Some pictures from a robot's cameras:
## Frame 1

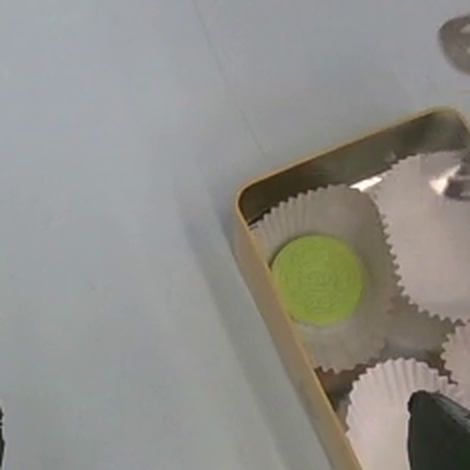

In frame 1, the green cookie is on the right.
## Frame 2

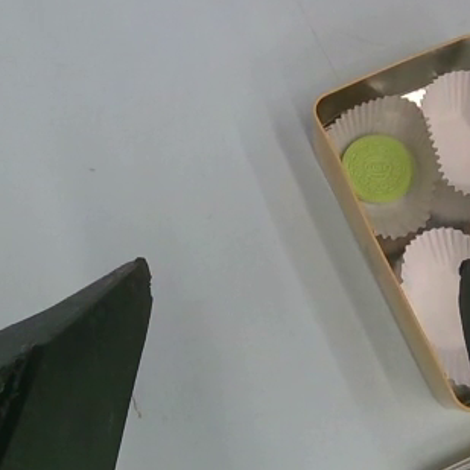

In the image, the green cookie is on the right.
